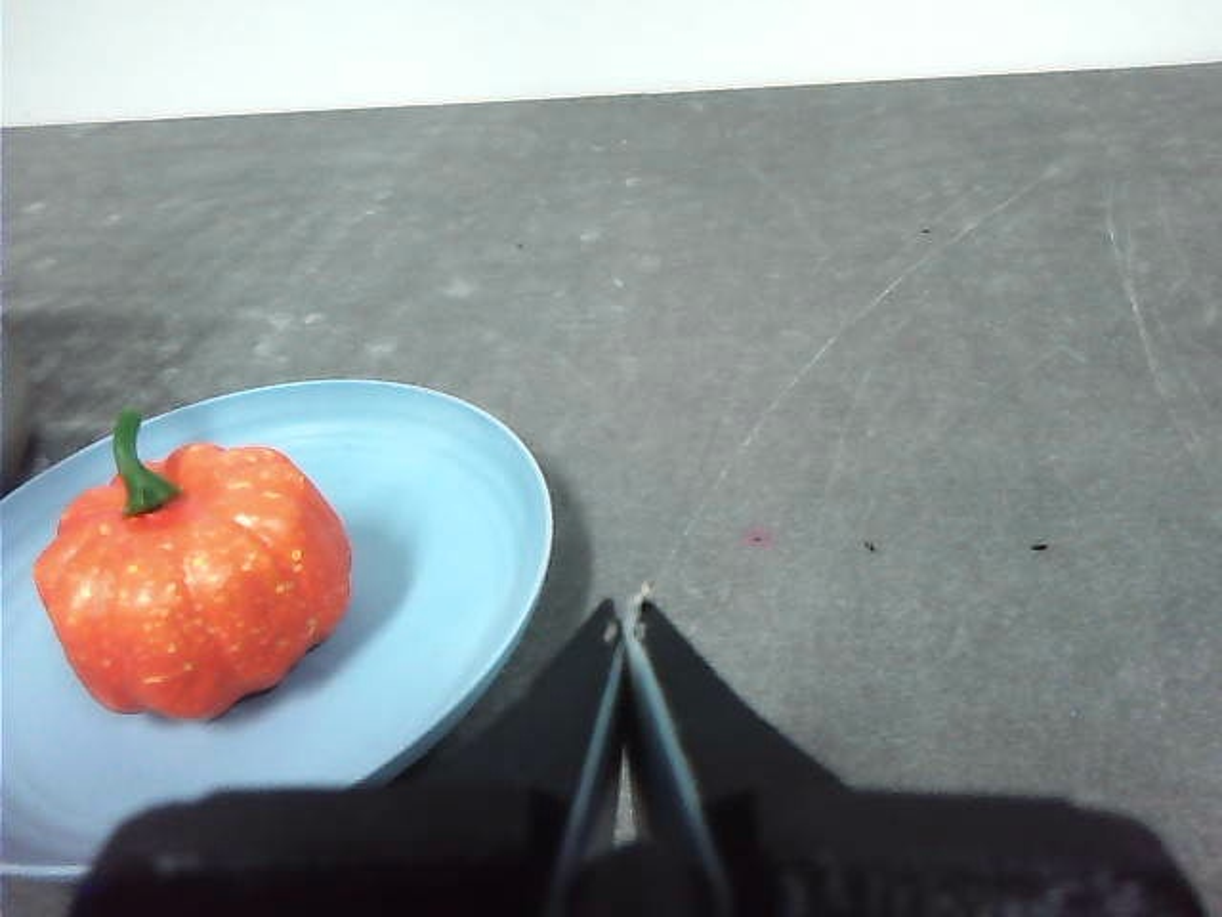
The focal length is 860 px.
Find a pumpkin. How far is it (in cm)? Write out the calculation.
Pixel: (191, 574)
Endpoints: (165, 507), (252, 694)
Size in pixels = sqrt((252 - 165)^2 + (694 - 507)^2) = 206 px
Real size ≈ 5.7 cm
Distance = focal length * real size / size in pixels = 860 * 5.7 / 206 = 23.8 cm
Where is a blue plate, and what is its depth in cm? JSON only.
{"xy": [449, 574], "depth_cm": 29.0}
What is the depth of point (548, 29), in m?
0.70
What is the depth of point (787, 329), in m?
0.40
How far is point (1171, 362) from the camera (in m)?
0.35
